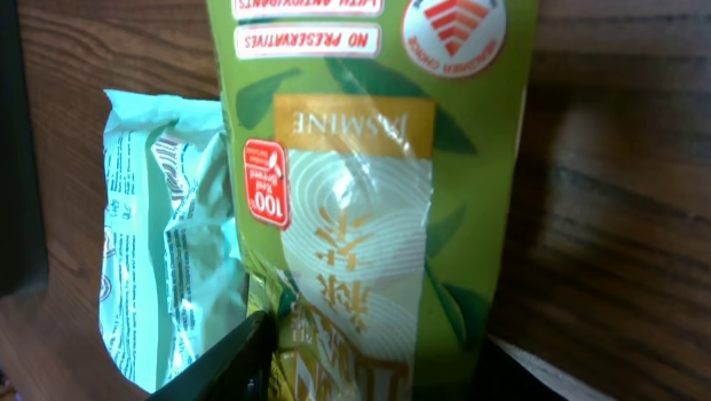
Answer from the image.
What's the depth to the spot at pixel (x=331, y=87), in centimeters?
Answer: About 6 centimeters.
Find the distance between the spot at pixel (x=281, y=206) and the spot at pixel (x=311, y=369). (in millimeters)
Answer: Around 36 millimeters.
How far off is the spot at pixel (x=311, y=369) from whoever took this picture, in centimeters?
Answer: It's roughly 8 centimeters from the lens.
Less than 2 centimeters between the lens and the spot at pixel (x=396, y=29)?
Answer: No.
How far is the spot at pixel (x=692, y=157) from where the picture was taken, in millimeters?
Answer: Estimated at 73 millimeters.
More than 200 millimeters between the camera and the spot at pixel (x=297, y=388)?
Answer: No.
